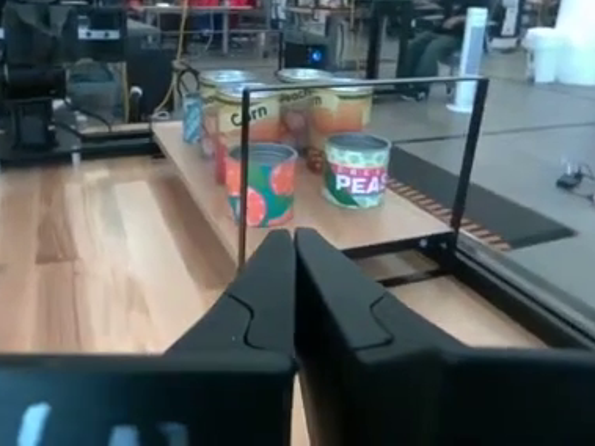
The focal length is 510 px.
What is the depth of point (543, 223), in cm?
255.1
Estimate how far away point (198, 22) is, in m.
4.764
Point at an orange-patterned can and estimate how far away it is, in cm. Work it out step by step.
Position in the image: (341, 106)
Opposite edges: (309, 125), (364, 130)
Size in the image = √((364 − 309)² + (130 − 125)²) = 55 px
Physical size ≈ 6.2 cm
Distance = focal length × physical size ÷ size in the image = 510 × 6.2 ÷ 55 = 57.5 cm
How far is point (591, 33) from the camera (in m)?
4.481
